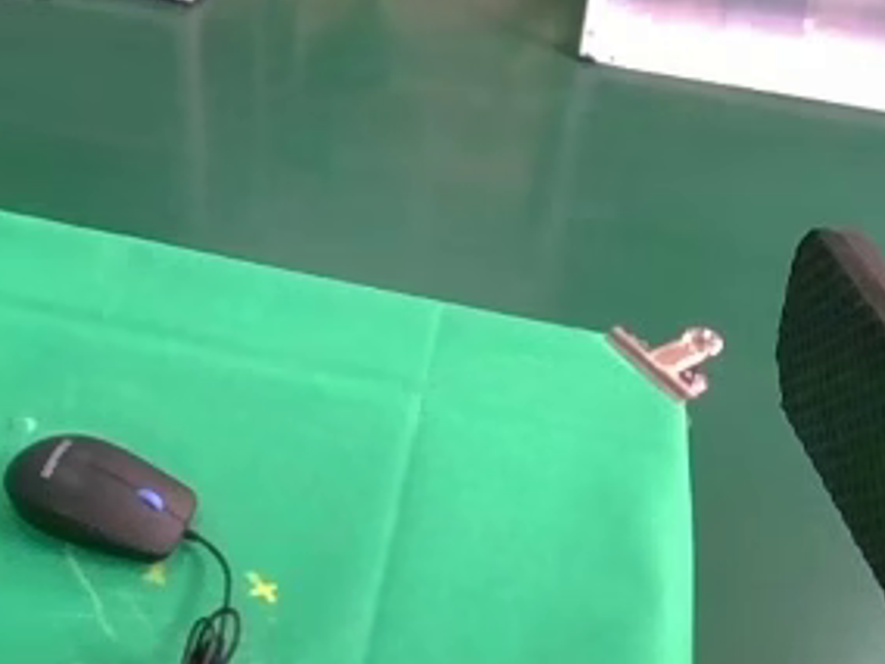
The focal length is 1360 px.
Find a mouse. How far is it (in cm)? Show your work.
Position in the image: (98, 497)
Opposite edges: (11, 466), (192, 526)
Apparent span = sqrt((192 - 11)^2 + (526 - 466)^2) = 191 px
Physical span: about 10.1 cm
Distance from the camera = focal length * physical span / apparent span = 1360 * 10.1 / 191 = 71.9 cm
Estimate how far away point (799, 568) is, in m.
1.589
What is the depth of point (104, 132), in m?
2.292
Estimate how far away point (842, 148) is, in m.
2.353
